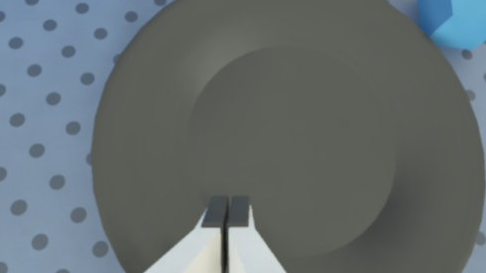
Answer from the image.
| fingertip approach offset of the block | 91 millimetres |
| the point at 72,160 offset left or right of the gripper | 85 millimetres left |
| the plate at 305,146 side relative to gripper (left/right) | Right |
| the block lateral offset from jaws | 125 millimetres right |
| the plate depth along approach from fingertips | 79 millimetres |
| sensor-to-point at 72,160 distance | 203 millimetres |
